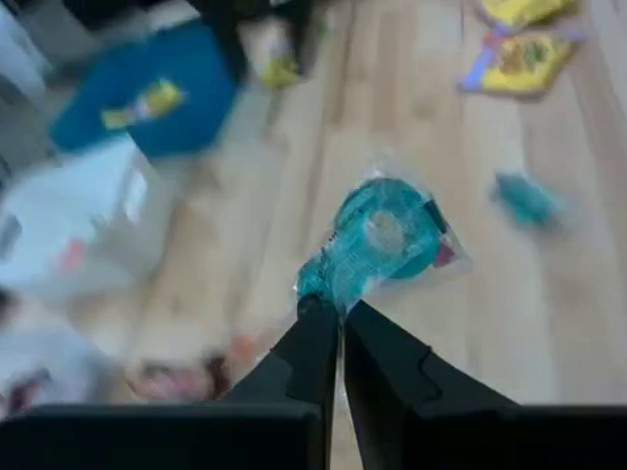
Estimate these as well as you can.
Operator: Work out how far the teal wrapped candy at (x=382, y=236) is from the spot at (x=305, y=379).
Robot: 5.5 cm
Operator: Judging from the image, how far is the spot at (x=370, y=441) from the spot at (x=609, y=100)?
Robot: 37.3 cm
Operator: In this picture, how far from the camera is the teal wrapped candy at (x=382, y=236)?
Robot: 11.1 cm
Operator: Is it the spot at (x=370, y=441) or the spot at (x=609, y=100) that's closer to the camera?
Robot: the spot at (x=370, y=441)
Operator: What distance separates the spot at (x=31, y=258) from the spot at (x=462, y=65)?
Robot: 52.6 cm
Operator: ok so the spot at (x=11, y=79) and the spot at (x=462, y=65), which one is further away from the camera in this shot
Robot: the spot at (x=11, y=79)
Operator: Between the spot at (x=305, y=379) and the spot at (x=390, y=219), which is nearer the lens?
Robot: the spot at (x=305, y=379)
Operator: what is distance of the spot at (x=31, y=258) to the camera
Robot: 49.4 cm
